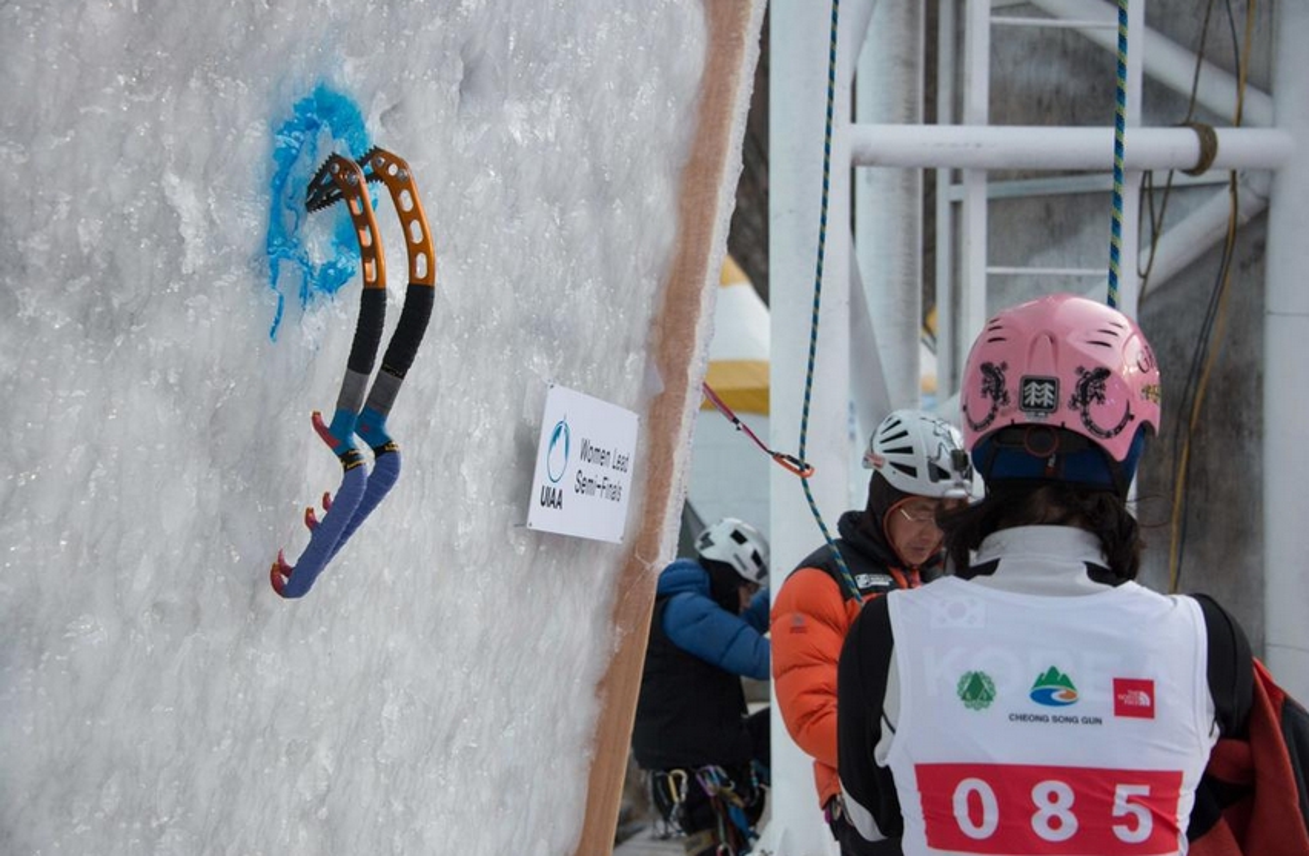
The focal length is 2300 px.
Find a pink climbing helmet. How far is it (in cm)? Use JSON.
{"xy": [1059, 392], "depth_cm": 299.1}
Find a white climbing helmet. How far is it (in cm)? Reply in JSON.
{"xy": [921, 455], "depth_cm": 474.0}
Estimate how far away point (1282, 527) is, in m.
6.505
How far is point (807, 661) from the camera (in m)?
4.402
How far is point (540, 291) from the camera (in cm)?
273.6
